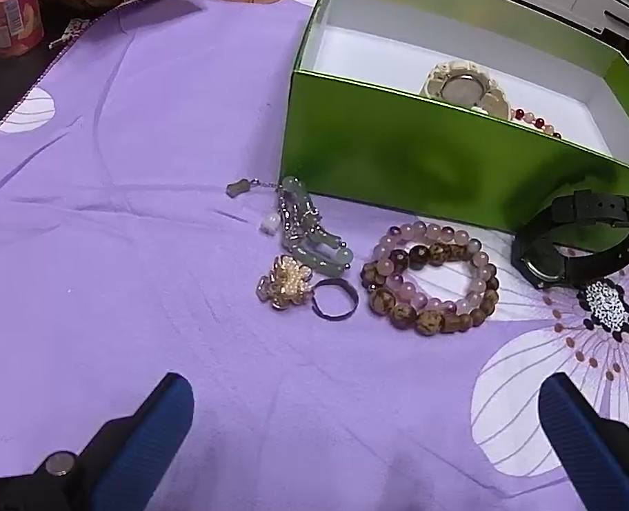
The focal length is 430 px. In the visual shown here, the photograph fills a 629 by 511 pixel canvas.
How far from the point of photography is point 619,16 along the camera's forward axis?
1485 millimetres

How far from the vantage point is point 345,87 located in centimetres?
16.8

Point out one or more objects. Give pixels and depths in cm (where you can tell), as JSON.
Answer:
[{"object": "soft matt purple cloth", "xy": [103, 245], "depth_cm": 19.0}, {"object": "black watch", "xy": [578, 242], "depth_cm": 22.8}, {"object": "beaded bracelet", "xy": [430, 278]}, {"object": "green box", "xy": [434, 169], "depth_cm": 19.9}]

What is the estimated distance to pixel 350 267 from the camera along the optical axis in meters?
0.203

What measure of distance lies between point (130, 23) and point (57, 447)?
1.075 feet

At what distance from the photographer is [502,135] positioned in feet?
0.570

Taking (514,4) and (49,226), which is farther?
(514,4)

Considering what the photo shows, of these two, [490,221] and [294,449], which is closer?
[294,449]

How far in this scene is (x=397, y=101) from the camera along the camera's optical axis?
16.9 cm

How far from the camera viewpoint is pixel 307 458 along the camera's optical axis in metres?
0.153

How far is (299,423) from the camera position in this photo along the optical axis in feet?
0.524

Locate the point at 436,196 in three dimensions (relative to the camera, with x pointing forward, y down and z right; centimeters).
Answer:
(21.4, -3.1, 6.4)

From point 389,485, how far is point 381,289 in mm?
87

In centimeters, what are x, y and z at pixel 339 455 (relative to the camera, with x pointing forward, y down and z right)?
(15.4, 7.9, 0.8)

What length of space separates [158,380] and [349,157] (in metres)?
0.133

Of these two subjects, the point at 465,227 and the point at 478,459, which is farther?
the point at 465,227

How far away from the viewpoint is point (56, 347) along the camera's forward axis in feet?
0.523

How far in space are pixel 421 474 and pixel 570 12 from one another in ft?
7.326
